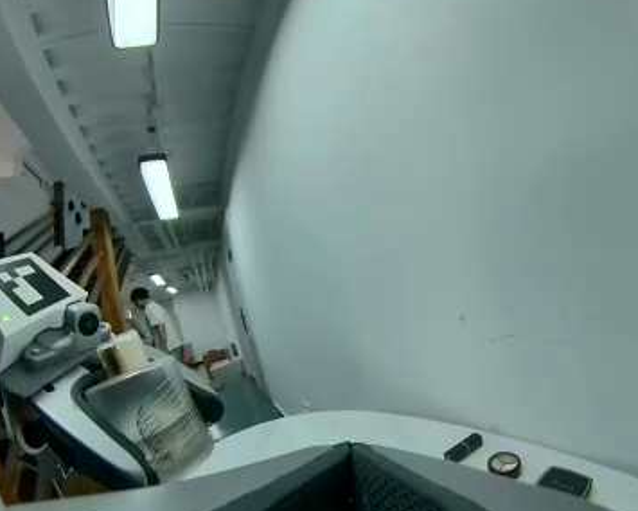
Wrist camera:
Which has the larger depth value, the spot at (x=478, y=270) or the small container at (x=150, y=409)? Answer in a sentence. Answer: The spot at (x=478, y=270) sits farther back.
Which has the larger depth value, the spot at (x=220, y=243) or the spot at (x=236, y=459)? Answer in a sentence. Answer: The spot at (x=220, y=243) sits farther back.
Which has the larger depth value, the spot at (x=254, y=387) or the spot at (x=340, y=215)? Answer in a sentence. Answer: The spot at (x=254, y=387) sits farther back.
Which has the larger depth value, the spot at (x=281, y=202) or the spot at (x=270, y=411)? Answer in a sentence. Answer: The spot at (x=270, y=411) sits farther back.
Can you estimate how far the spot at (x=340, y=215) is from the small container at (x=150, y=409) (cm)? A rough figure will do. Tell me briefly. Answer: Best guess: 69 cm.
